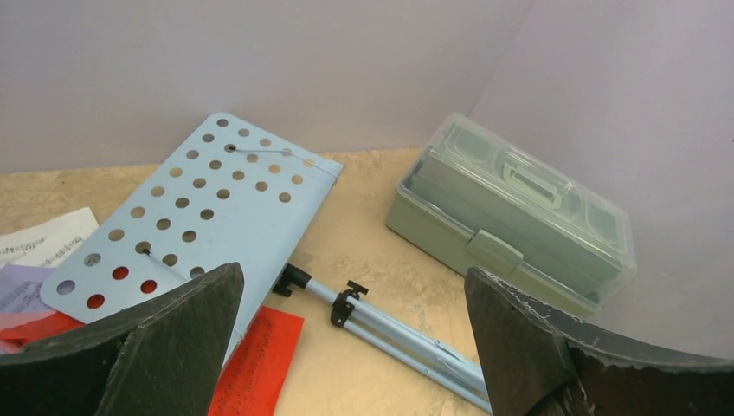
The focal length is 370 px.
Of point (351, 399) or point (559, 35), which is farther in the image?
point (559, 35)

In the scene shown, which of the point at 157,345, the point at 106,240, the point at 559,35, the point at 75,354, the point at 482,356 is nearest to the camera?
the point at 75,354

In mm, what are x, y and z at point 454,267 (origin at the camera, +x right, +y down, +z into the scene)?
(164, 114, 739)

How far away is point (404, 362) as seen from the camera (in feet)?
1.899

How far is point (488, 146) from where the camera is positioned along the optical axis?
0.709m

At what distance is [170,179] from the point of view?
0.586m

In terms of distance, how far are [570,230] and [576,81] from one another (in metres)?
0.357

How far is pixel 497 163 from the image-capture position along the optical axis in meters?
0.675

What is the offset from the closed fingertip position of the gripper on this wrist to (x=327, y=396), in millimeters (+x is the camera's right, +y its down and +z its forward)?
(-53, 232, 362)

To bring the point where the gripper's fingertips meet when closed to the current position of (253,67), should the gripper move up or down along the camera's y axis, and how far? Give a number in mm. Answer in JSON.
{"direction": "up", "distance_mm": 269}

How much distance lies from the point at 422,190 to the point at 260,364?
1.284ft

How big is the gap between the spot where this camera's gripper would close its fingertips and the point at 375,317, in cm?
43.4

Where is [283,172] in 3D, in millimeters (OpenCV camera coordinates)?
(-151, -63, 639)

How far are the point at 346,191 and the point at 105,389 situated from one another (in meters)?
0.740

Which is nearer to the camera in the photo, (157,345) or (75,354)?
(75,354)

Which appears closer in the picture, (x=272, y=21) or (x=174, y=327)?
(x=174, y=327)

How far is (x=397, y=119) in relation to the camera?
0.909m

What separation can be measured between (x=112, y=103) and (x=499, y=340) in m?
0.673

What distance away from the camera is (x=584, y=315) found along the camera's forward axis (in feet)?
2.151

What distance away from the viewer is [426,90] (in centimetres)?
88.2

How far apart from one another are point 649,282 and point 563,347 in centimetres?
81.8

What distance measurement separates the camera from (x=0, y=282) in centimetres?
46.6

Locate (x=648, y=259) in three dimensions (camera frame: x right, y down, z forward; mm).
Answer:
(530, 96, 707)

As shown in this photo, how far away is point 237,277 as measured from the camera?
14.2cm

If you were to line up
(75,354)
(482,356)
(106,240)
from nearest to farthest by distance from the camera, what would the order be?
(75,354) → (482,356) → (106,240)

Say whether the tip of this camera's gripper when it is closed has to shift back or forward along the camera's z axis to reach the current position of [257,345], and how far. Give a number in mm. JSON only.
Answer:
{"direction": "forward", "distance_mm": 355}

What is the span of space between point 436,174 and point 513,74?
424mm
